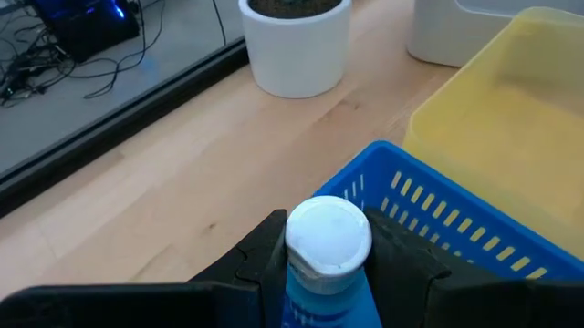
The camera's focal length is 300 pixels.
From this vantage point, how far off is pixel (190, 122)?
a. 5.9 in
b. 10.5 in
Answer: b
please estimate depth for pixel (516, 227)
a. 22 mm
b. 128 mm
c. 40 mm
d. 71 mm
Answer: b
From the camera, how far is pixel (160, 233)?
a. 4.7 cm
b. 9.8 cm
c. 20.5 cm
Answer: c
